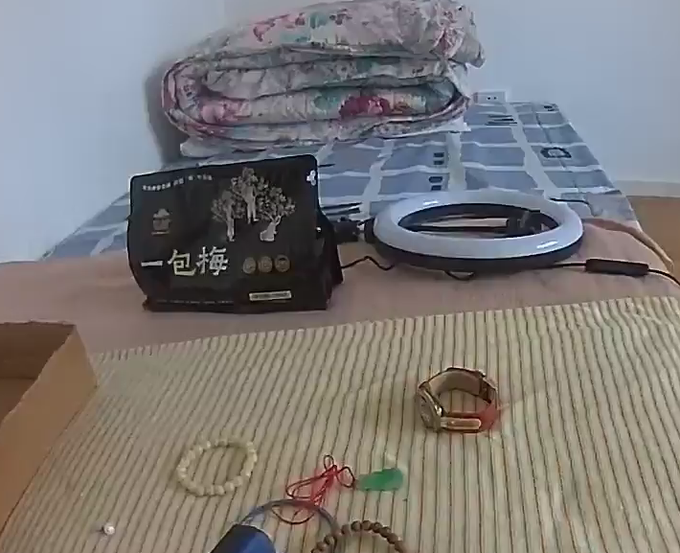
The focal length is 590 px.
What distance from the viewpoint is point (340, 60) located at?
1287 mm

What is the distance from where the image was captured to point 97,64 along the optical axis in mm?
1152

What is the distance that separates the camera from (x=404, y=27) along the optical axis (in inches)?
47.33

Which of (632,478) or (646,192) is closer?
(632,478)

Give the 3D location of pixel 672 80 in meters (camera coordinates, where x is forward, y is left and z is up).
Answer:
(1.550, -0.976, 0.646)

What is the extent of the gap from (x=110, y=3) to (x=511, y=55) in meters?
1.136

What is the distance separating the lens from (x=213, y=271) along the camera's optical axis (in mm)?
628

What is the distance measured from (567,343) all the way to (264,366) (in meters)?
0.266

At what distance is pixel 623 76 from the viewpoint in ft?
5.211

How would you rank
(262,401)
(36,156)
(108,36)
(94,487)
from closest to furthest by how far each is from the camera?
(94,487)
(262,401)
(36,156)
(108,36)

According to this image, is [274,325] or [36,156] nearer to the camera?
[274,325]

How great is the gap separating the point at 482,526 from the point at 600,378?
0.173m

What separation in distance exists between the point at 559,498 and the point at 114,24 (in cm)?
130.1

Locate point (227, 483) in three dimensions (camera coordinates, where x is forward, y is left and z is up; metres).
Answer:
(0.390, 0.084, -0.138)

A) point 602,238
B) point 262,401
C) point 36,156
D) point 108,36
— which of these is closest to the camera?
point 262,401

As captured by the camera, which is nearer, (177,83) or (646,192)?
(177,83)

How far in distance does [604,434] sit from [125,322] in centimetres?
51.8

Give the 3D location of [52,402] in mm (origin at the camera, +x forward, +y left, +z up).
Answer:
(463, 257, -95)

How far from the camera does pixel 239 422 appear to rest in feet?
1.488

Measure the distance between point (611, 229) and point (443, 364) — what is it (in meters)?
0.375

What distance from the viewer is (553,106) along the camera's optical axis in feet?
5.128

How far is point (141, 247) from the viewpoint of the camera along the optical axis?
648mm

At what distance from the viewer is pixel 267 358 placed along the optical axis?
20.80 inches
